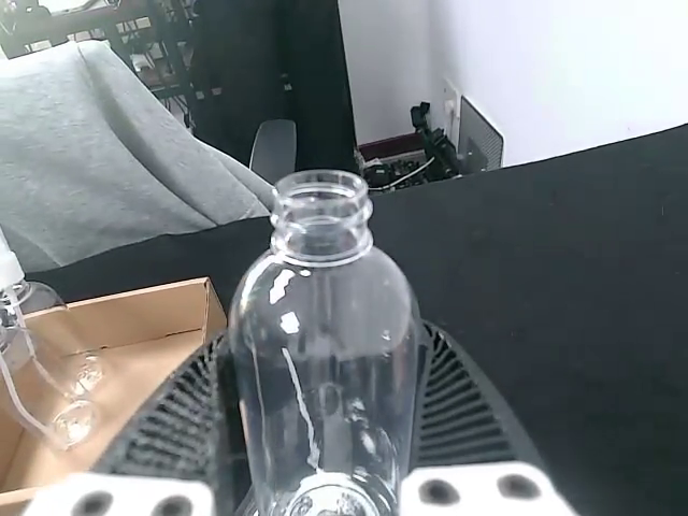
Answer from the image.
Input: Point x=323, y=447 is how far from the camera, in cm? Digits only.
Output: 11.2
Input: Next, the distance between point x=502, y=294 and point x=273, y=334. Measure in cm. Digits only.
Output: 28.9
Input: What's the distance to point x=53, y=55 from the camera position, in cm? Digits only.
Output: 37.0
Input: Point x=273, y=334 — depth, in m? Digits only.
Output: 0.104
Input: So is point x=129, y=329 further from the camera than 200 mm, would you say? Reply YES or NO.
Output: YES
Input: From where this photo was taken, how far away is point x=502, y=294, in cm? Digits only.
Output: 36.0
